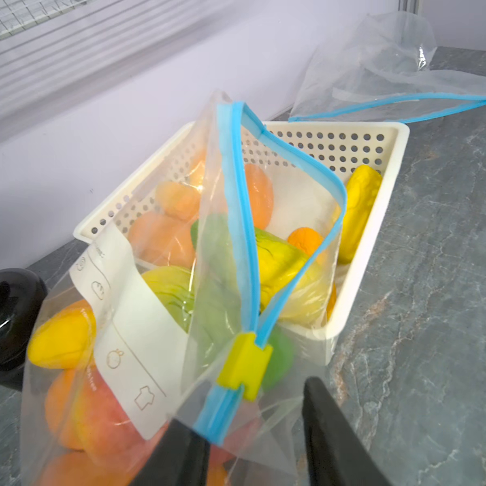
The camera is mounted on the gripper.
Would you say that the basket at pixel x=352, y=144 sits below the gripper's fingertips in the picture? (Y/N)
N
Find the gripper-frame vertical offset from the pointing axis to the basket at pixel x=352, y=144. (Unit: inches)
Up by 1.3 in
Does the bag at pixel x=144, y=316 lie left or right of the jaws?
Left
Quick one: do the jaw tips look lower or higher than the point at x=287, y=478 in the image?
Higher
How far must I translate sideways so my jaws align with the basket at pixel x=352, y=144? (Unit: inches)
Right by 5.0 in
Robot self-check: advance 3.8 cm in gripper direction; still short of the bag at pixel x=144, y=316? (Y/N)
Y
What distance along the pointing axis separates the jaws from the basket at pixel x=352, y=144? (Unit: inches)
About 11.8 in
